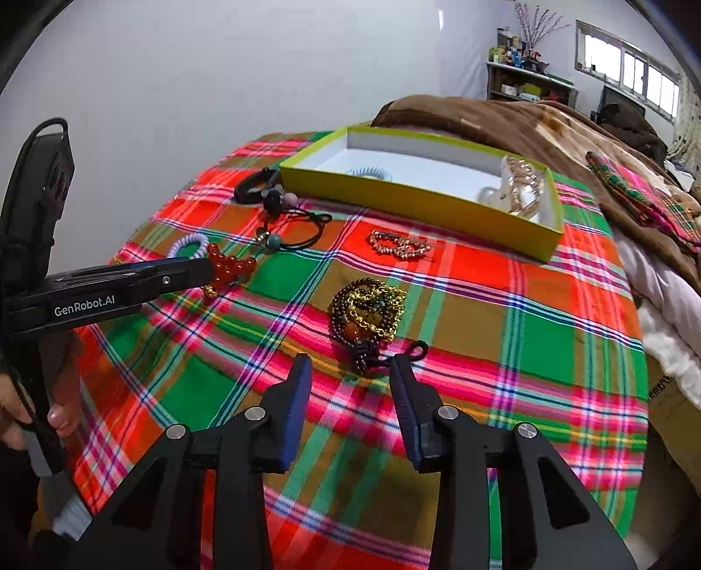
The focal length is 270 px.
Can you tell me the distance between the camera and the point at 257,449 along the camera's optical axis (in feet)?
0.214

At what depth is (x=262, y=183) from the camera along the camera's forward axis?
0.311 metres

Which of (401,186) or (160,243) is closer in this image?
(401,186)

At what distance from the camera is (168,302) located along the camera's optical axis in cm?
19.5

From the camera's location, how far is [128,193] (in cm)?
61.4

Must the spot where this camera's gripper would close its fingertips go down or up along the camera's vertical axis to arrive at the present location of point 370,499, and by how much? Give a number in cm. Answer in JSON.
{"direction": "down", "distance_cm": 5.9}

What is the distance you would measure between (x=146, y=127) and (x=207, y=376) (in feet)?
2.877

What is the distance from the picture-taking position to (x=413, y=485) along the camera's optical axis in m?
0.101

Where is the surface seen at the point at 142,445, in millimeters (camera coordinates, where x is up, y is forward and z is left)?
(-98, 115, 133)

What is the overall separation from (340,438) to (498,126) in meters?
0.575

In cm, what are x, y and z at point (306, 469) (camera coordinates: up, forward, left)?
(-8.6, 11.1, 2.0)

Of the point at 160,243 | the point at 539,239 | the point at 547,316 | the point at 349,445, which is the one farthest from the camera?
the point at 160,243

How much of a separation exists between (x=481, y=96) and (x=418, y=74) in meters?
0.863

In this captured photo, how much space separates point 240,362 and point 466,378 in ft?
0.437

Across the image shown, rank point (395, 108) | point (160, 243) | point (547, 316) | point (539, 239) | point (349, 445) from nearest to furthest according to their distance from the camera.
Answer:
point (349, 445)
point (547, 316)
point (539, 239)
point (160, 243)
point (395, 108)

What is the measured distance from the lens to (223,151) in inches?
31.01

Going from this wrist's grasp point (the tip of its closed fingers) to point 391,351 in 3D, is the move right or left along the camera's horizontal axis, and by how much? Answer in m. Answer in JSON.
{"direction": "right", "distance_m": 0.024}

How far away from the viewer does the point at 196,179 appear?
36.1cm

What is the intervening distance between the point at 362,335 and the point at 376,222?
0.377ft

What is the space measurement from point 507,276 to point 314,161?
0.254 meters

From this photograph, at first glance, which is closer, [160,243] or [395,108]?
[160,243]

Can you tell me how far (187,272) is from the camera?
170 mm

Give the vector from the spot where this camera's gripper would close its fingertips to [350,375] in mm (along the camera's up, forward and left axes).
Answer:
(-8, 14, 0)

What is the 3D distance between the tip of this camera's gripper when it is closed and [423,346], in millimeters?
47

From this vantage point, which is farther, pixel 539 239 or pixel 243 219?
pixel 243 219

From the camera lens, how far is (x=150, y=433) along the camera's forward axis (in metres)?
0.121

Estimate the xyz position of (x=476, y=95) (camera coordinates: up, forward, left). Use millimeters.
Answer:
(1515, 1462, -971)
